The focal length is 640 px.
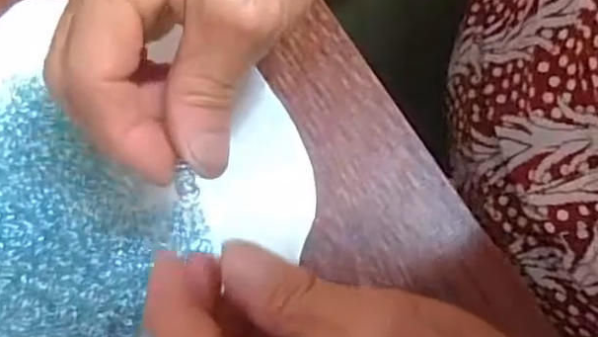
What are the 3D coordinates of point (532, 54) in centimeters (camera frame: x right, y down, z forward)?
(11.0, -5.4, 30.8)

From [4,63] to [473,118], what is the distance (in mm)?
237

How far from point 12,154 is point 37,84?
1.33 inches

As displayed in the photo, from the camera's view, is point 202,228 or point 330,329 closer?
point 330,329

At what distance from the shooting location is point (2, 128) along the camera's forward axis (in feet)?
0.917

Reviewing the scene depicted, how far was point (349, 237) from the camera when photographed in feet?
0.953

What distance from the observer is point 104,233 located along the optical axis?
0.886 feet

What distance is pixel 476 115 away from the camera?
34.8 centimetres

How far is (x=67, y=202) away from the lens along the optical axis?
0.274m

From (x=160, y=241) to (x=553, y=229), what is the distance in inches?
6.98

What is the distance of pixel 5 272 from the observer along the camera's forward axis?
0.836 feet

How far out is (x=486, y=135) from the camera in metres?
0.342

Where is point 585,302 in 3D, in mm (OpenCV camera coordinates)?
(139, 65, 320)

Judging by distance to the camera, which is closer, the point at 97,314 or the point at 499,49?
the point at 97,314

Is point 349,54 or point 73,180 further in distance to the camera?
point 349,54

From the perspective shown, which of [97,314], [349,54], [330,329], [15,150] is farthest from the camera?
[349,54]

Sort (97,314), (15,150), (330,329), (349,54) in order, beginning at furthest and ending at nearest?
1. (349,54)
2. (15,150)
3. (97,314)
4. (330,329)

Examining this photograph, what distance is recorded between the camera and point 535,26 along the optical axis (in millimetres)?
309

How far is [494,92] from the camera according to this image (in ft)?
1.094

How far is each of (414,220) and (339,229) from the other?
3.4 cm

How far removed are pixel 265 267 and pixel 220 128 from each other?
0.159ft

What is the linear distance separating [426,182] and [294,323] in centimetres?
12.6

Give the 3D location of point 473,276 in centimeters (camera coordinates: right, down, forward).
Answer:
(7.4, 4.6, 27.9)
